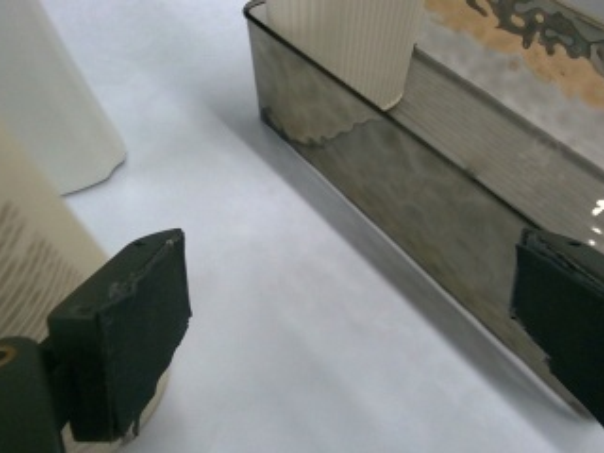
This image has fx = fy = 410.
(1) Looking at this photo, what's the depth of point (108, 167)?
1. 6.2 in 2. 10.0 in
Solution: 2
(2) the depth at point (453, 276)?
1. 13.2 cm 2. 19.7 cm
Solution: 2
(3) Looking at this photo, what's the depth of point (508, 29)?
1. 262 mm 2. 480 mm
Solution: 1
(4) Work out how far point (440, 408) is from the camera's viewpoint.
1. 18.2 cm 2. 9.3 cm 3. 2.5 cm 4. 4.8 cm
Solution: 1
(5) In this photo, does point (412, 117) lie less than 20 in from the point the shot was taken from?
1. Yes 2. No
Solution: 1
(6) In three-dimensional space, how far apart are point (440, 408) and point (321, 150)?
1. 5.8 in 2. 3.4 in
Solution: 1
